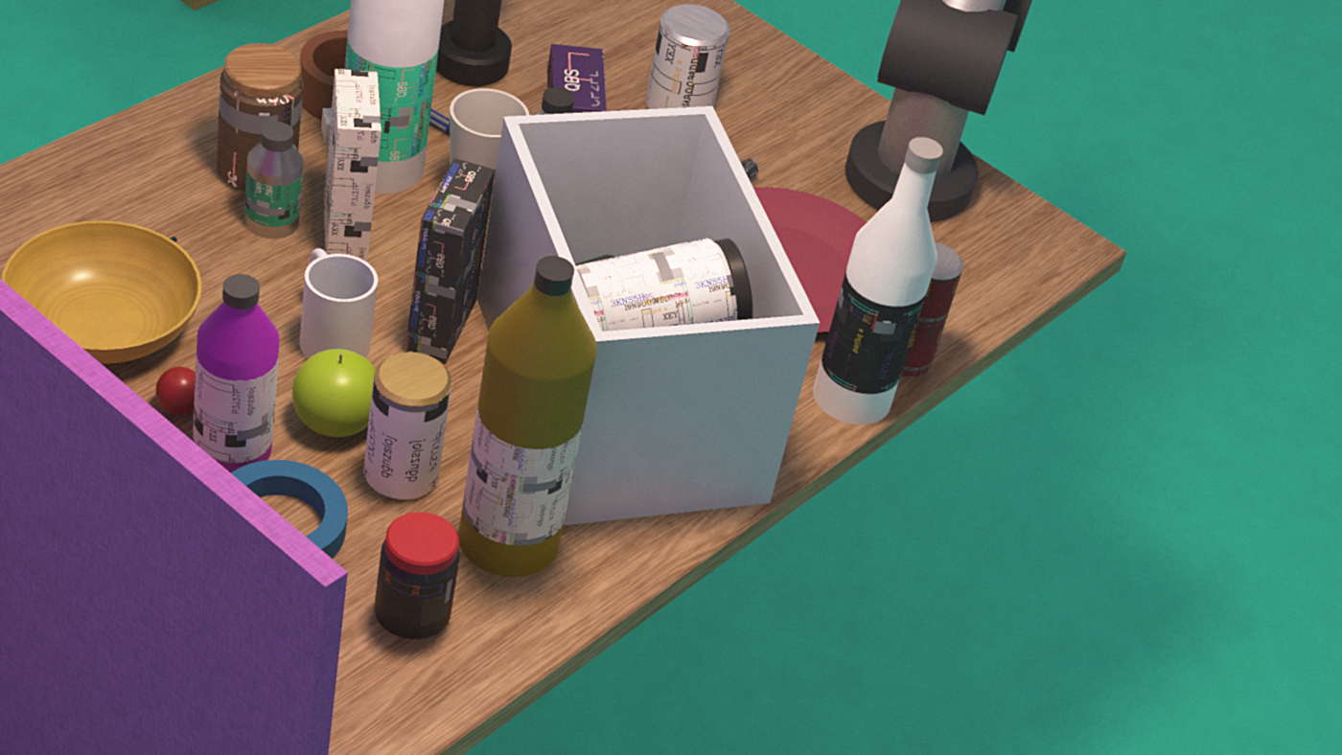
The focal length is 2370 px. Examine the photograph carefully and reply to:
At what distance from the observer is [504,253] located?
85.43 inches

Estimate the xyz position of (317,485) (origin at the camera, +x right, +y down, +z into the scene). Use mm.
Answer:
(-303, 92, 2035)

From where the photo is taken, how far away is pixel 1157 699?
3.18m

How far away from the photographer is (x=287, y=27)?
3.97 m

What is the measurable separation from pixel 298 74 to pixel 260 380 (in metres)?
0.41

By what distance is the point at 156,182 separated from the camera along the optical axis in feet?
7.64

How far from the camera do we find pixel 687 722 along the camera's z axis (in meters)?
3.02

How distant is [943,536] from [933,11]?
1.14m

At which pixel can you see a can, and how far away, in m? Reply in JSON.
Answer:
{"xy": [687, 57], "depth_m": 2.477}

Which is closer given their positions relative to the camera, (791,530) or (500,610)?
(500,610)

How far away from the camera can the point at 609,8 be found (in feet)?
8.79

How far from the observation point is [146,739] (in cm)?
185.4

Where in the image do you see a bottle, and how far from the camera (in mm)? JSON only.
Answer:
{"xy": [881, 298], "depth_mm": 2134}

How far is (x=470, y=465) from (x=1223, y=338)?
2075 mm

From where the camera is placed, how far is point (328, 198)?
7.472 ft

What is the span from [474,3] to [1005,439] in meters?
1.34

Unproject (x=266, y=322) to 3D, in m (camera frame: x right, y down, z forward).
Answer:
(-0.339, -0.046, 1.985)

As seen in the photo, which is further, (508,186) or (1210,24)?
(1210,24)

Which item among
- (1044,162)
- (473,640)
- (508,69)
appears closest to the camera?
(473,640)
